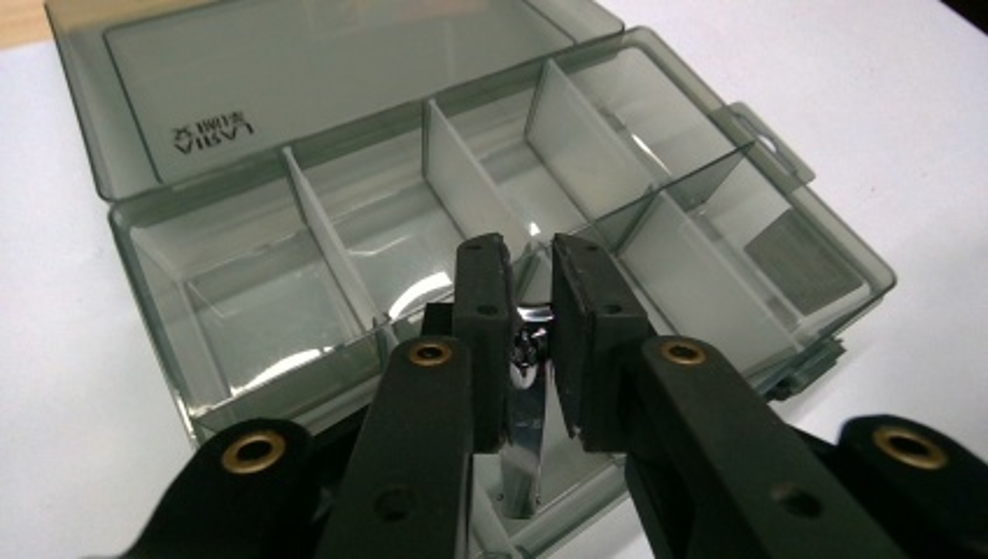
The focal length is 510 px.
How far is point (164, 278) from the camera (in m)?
0.148
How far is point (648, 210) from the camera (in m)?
0.169
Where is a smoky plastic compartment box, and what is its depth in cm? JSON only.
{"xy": [325, 136], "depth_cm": 15.4}
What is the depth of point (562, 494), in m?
0.155
